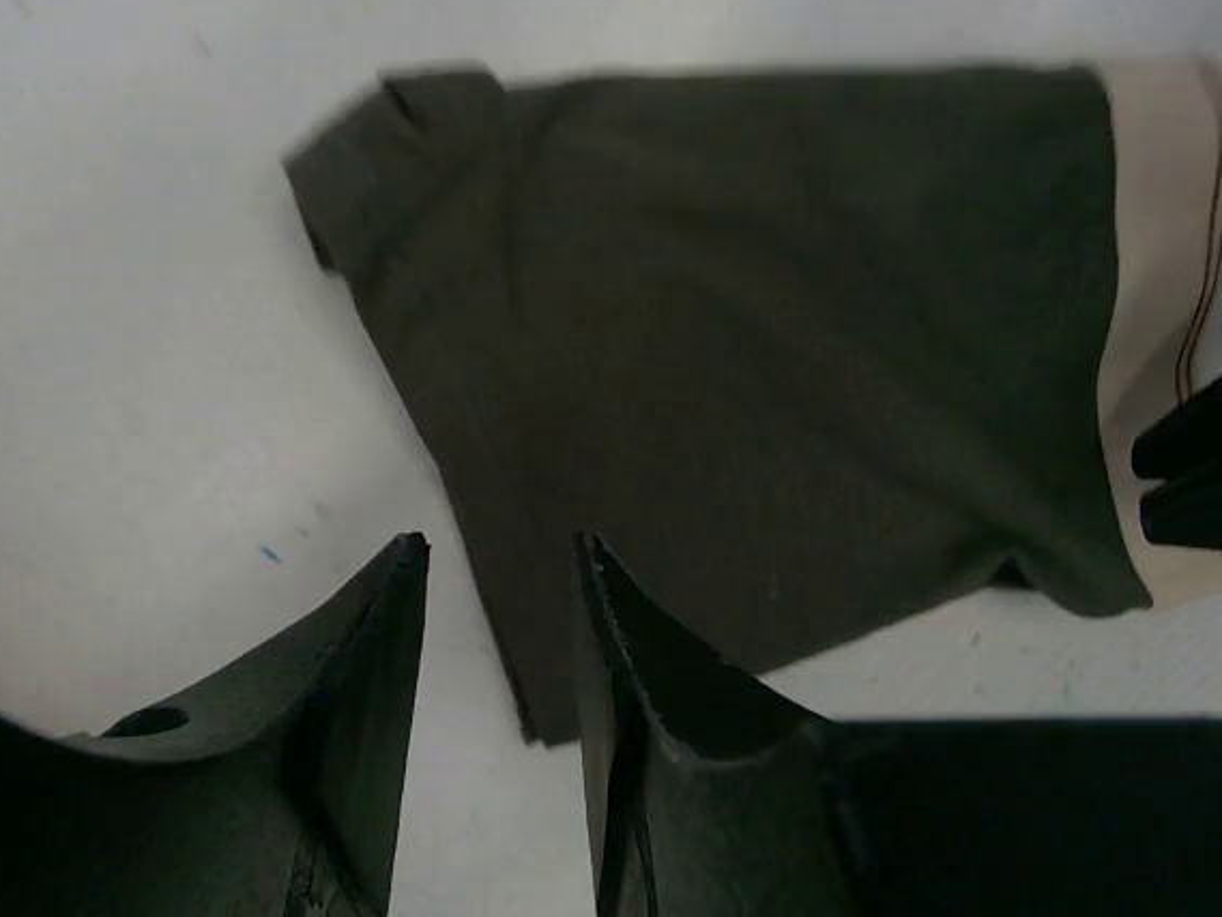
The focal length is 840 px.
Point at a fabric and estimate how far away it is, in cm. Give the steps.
Pixel: (765, 331)
Edge pixels: (416, 424), (1117, 262)
Size in the image = √((1117 − 416)² + (424 − 262)²) = 719 px
Physical size ≈ 20.1 cm
Distance = focal length × physical size ÷ size in the image = 840 × 20.1 ÷ 719 = 23.5 cm
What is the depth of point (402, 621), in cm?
11.4
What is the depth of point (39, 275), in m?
0.210
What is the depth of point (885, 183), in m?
0.225
